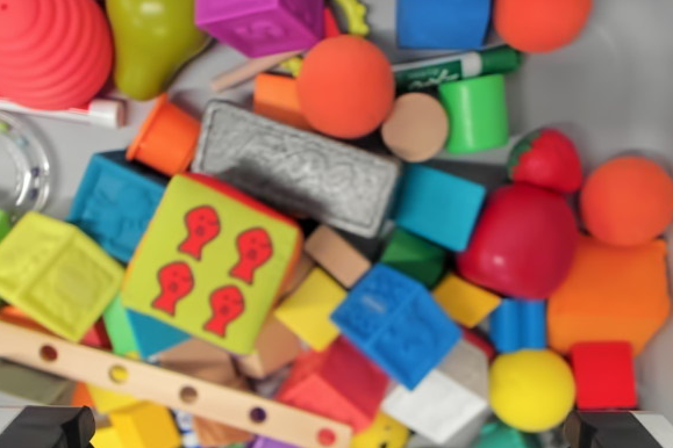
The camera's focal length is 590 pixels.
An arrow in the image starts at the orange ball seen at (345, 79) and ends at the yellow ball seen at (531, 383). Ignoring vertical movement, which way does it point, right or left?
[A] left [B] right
B
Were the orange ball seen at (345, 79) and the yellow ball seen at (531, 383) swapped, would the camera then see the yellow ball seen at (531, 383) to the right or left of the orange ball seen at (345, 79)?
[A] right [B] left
B
